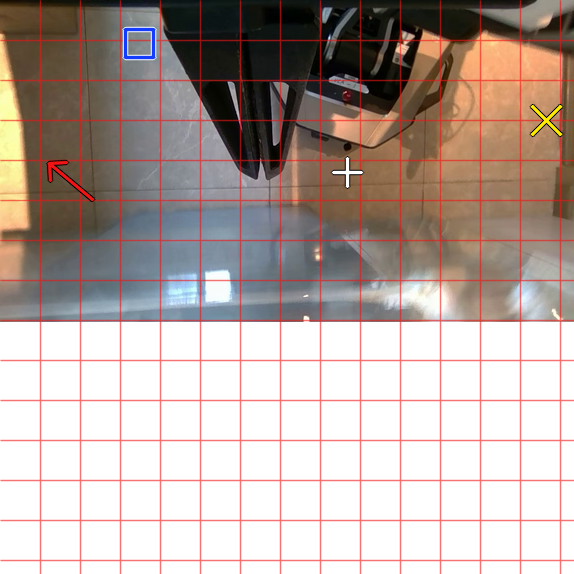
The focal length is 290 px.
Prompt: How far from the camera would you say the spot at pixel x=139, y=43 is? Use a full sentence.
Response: Relative to the camera, the spot at pixel x=139, y=43 sits at a depth of 97.0 centimeters.

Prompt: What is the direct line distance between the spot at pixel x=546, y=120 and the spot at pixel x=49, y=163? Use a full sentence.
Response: The straight-line distance between the spot at pixel x=546, y=120 and the spot at pixel x=49, y=163 is 191.7 centimeters.

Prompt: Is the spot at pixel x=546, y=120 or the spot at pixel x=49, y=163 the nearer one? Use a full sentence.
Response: Out of the spot at pixel x=546, y=120 and the spot at pixel x=49, y=163, closest to the camera is the spot at pixel x=49, y=163.

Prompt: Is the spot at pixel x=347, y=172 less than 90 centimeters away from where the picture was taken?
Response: no

